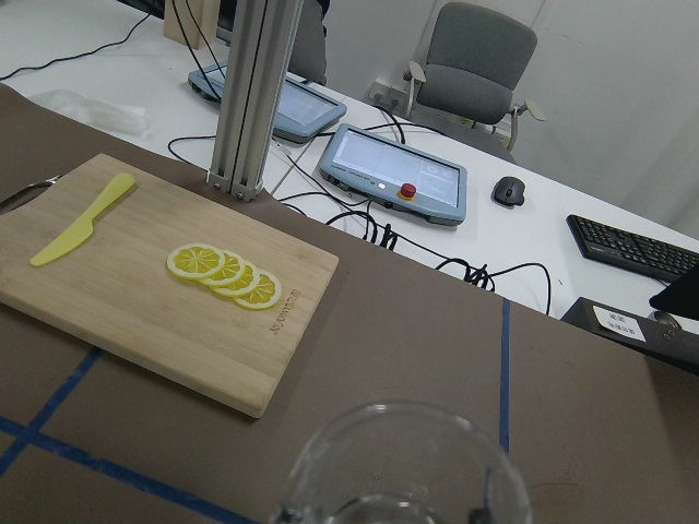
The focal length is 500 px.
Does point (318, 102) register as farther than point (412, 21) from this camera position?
No

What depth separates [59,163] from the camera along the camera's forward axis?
62.2 cm

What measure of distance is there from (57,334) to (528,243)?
853mm

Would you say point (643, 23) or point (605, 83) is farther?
point (605, 83)

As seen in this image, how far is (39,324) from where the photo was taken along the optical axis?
0.456m

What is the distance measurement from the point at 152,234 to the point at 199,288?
0.304 ft

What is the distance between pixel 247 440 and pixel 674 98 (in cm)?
251.9

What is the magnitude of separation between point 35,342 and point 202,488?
7.82 inches

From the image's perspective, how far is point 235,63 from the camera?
0.562m

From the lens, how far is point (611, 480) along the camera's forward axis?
524 millimetres

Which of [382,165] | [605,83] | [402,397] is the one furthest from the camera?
[605,83]

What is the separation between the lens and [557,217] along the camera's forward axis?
3.779 feet

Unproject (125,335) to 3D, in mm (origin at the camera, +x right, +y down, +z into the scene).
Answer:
(-204, 68, 455)

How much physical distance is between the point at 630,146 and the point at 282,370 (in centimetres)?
246.1

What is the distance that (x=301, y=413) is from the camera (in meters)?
0.473

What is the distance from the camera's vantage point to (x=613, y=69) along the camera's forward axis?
222.9 cm

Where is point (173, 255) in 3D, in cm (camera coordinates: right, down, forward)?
(-19.0, -0.5, 53.9)

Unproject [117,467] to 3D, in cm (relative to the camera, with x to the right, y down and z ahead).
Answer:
(-18.0, 16.0, 38.9)

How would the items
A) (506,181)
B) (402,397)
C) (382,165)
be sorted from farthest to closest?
(506,181) → (382,165) → (402,397)

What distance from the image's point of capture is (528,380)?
59.6 centimetres

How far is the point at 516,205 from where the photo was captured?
44.67 inches

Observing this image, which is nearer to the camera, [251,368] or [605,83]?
[251,368]

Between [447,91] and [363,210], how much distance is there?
142.6 centimetres
